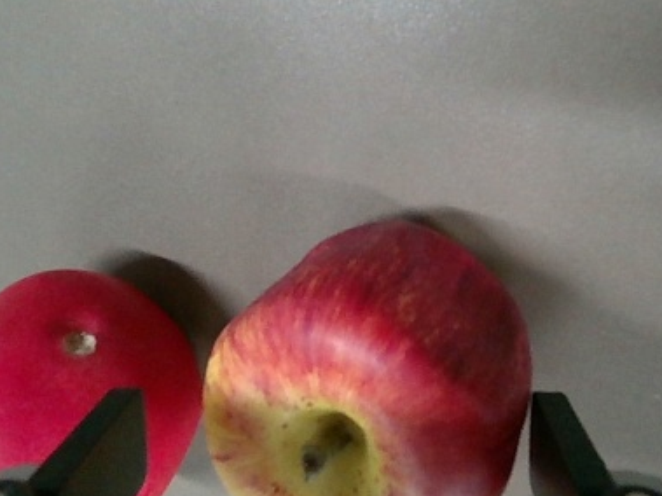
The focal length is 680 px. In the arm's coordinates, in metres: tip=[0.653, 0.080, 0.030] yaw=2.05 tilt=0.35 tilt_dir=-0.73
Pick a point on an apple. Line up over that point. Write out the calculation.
Apple: at (369, 392)
Where the gripper would land: (336, 429)
Offset right in the image ≈ 0.020 m
Offset up in the image ≈ 0.029 m
Image right, in the arm's axes = (cos(yaw), sin(yaw)) = (cos(2.05), sin(2.05)) = (-0.461, 0.887)
Image up, in the arm's axes = (-sin(yaw), cos(yaw)) = (-0.887, -0.461)
Move = offset right × image right + offset up × image up = 0.020 × (-0.461, 0.887) + 0.029 × (-0.887, -0.461) = (-0.035, 0.004) m
Target = tip + move = (0.653, 0.080) + (-0.035, 0.004) = (0.618, 0.084) m
Distance to move = √((-0.035)² + 0.004²) = 0.035 m
Already lined up (within 0.02 m)? 0.035 ≥ 0.02, so no
